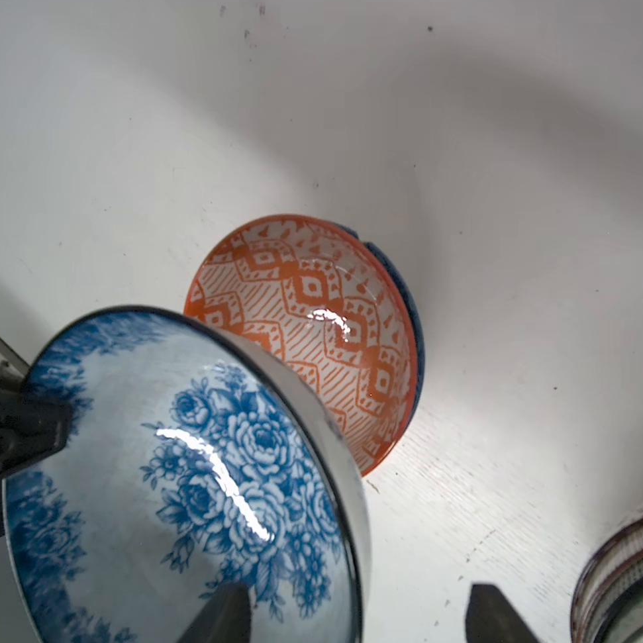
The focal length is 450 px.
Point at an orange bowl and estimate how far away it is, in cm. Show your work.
Pixel: (294, 286)
Opposite edges: (230, 235), (417, 403)
Span in pixels = sqrt((417 - 230)^2 + (403 - 235)^2) = 251 px
Actual span: about 10.8 cm
Depth = focal length * actual span / span in pixels = 450 * 10.8 / 251 = 19.4 cm
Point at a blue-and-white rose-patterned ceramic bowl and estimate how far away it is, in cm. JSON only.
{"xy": [201, 485], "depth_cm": 16.0}
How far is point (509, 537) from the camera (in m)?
0.25
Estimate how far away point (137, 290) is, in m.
0.32
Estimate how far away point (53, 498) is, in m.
0.14
